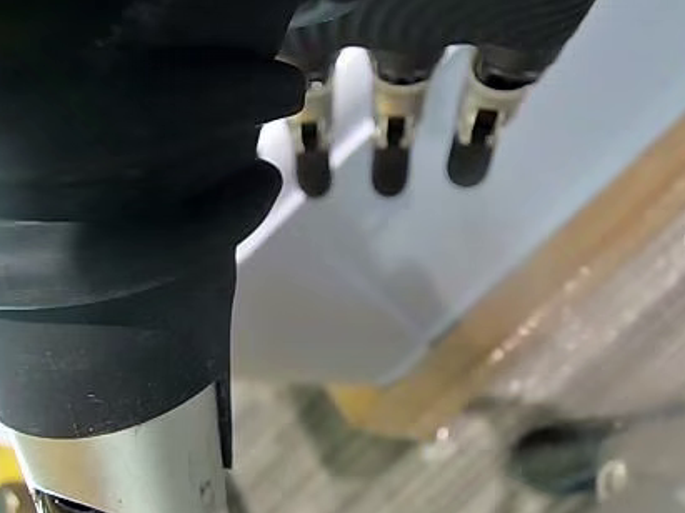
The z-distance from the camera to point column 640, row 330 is 0.538 metres.
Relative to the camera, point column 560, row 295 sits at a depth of 0.571 metres.
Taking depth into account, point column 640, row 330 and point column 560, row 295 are 0.082 metres apart.
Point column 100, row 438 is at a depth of 0.067 metres.
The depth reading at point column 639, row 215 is 0.544 metres.
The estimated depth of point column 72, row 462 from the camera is 0.068 metres.
